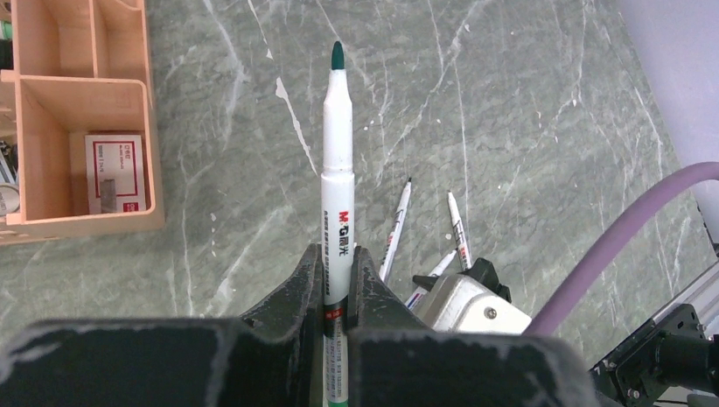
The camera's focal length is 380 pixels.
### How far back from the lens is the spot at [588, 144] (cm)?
52.8cm.

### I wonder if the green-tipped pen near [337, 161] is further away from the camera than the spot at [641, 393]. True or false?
False.

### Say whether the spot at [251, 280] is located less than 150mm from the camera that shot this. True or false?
False.

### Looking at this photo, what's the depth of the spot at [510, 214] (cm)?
45.0cm.

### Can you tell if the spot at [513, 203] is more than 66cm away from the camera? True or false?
False.

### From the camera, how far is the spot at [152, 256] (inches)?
11.7in.

